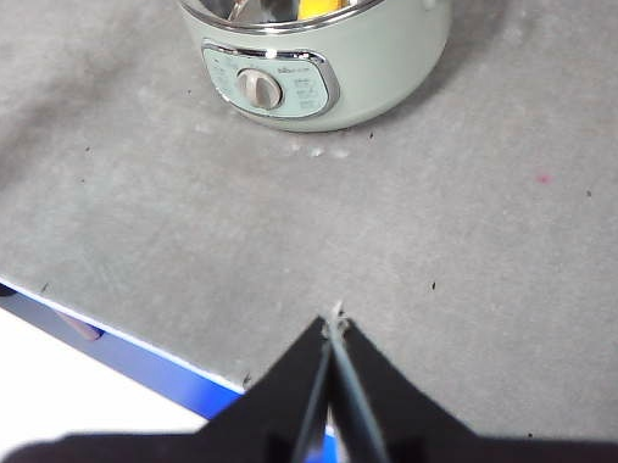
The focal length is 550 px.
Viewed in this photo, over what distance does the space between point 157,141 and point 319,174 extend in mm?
182

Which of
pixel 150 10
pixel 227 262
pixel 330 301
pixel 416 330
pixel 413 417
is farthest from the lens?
pixel 150 10

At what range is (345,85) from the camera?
0.45m

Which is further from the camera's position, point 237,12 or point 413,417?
point 237,12

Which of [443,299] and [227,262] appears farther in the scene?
[227,262]

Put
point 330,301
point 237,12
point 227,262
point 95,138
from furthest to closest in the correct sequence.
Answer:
point 95,138 → point 237,12 → point 227,262 → point 330,301

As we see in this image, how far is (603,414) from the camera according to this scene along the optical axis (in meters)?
0.36

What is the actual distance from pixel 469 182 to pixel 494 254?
72 millimetres

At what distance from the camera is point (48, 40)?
69.7 cm

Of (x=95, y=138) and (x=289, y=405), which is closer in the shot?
(x=289, y=405)

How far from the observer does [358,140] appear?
0.52 meters

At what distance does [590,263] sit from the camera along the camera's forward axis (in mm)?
407

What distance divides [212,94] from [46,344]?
0.952ft

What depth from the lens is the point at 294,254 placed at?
473mm

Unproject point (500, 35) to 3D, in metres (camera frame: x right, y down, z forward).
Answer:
(0.191, -0.196, 0.539)

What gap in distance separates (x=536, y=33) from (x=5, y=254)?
556mm

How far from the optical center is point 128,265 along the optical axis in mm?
505

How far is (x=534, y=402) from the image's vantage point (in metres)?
0.37

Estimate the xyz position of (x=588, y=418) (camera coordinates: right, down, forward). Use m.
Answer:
(0.185, 0.124, 0.359)

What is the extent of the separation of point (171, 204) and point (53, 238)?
0.12 meters

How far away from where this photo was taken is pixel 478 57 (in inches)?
20.93

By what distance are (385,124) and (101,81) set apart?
0.34m

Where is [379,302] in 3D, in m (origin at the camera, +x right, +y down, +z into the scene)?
(0.056, 0.057, 0.433)
